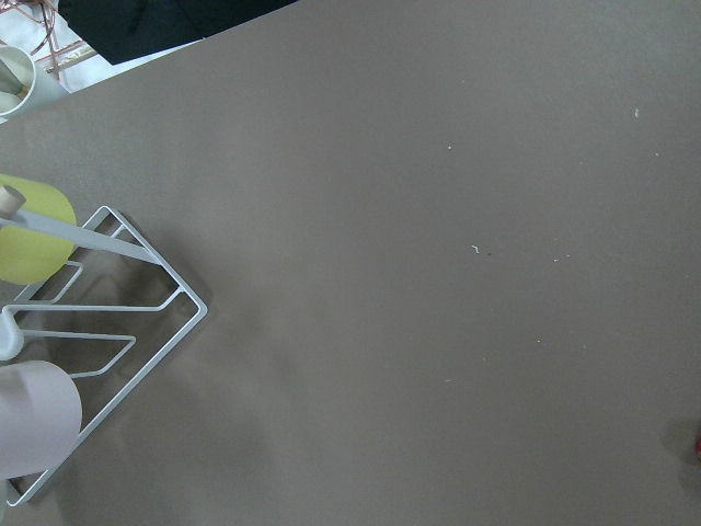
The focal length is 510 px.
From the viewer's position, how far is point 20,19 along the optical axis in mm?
610

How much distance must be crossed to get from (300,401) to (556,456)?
0.197 metres

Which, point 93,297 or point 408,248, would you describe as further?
point 93,297

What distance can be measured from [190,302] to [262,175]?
125mm

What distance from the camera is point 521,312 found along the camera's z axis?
39.3cm

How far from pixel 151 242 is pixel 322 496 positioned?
257 mm

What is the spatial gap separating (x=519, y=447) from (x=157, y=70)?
0.448m

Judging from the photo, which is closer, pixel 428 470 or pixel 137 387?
pixel 428 470

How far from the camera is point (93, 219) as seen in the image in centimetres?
44.7

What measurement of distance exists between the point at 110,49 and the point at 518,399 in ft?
1.692

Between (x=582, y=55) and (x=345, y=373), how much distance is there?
321 mm

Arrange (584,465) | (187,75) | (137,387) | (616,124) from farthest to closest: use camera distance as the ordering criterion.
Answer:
1. (187,75)
2. (137,387)
3. (616,124)
4. (584,465)

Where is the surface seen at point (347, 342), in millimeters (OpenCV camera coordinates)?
(-3, 61, 409)

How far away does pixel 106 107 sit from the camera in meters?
0.472

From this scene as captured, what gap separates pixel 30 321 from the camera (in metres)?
0.452

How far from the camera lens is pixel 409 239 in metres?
0.414

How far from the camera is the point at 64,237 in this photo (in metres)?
0.322

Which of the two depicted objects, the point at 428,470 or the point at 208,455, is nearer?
the point at 428,470

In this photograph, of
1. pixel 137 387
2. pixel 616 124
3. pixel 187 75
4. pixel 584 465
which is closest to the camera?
pixel 584 465

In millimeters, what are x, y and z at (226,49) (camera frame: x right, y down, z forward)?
(-114, -197, 463)

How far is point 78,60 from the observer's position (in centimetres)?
59.7

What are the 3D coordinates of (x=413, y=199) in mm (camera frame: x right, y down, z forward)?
(51, -54, 418)

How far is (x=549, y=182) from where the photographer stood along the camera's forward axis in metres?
0.404
